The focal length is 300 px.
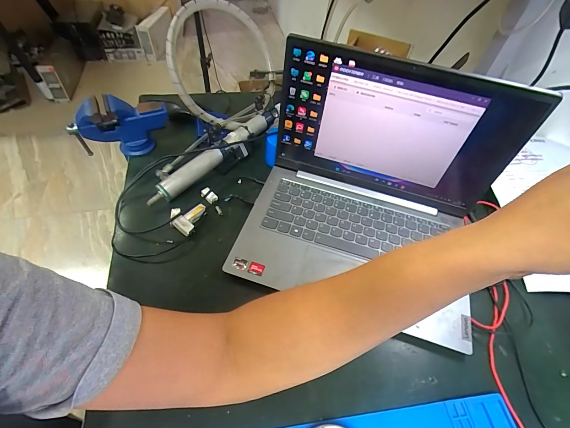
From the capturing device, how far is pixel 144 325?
0.785 ft

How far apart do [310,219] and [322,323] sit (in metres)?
0.229

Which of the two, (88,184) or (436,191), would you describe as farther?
(88,184)

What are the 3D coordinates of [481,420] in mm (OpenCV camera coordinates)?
(212, 222, 320)

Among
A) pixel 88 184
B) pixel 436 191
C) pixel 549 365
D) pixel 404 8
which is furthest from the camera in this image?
pixel 88 184

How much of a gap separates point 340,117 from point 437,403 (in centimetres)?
37.5

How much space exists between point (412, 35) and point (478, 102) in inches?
40.22

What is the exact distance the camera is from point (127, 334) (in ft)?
0.730

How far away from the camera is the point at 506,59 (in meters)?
0.652

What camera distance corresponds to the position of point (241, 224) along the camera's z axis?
0.455m

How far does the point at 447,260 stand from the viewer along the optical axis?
19.2 centimetres

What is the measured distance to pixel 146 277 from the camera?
15.77 inches

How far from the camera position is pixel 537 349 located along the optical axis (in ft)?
1.224

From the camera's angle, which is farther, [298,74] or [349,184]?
[349,184]

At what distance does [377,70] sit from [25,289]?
402 millimetres

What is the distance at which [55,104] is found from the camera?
2.139 meters

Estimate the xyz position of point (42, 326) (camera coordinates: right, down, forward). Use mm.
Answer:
(-156, 72, 192)

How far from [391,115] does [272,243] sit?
242mm

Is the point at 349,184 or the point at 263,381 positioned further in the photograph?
the point at 349,184

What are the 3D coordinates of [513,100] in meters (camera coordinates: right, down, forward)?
(0.266, -0.132, 0.345)

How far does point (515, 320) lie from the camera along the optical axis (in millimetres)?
390

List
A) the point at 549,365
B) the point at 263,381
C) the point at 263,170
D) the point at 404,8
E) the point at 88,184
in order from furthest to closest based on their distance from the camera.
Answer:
1. the point at 88,184
2. the point at 404,8
3. the point at 263,170
4. the point at 549,365
5. the point at 263,381

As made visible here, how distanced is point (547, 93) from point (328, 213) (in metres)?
0.294
